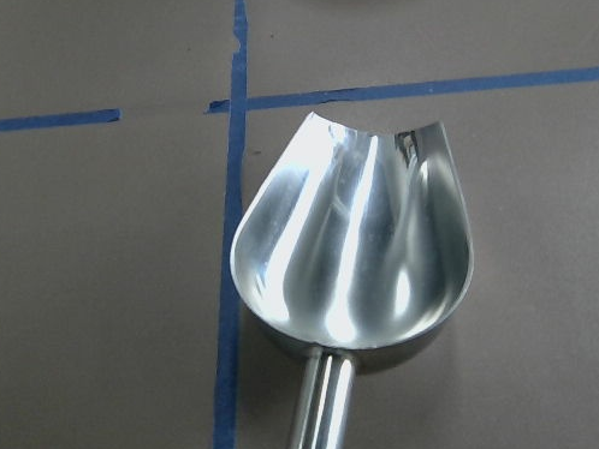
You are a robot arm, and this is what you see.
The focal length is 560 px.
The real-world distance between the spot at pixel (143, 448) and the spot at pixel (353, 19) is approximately 0.280m.
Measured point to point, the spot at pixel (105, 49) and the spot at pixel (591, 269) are 0.317m apart.
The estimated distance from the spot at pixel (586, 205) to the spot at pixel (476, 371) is 0.105m.
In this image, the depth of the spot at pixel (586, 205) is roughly 0.278m.
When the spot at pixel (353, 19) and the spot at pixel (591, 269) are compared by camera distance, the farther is the spot at pixel (353, 19).
